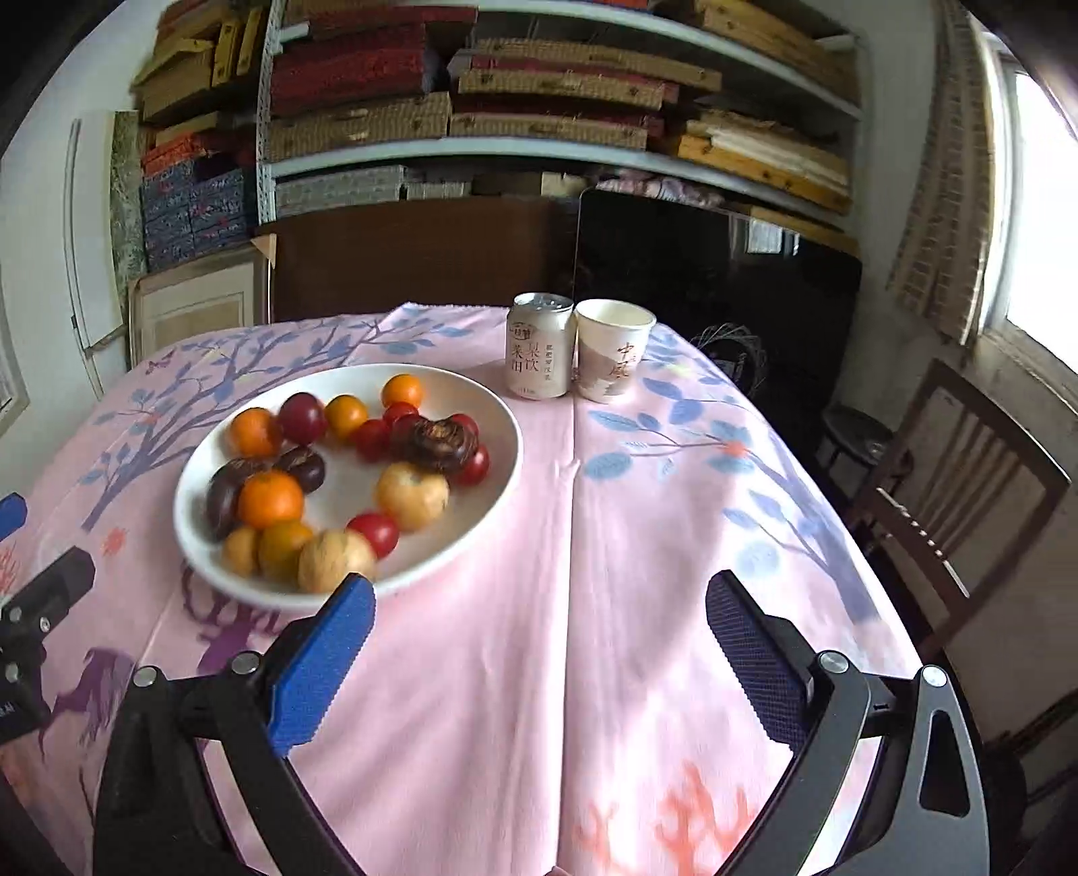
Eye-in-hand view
How much jaw opening does the paper cup require in centimetres? Tell me briefly. Something like 6.0 cm.
Which lies at a shorter distance from the camera: the paper cup or the red tomato located at <379, 530>? Tell me briefly. The red tomato.
Quick one: depth of the white plate in centimetres? Tell me briefly. Roughly 26.4 cm from the viewpoint.
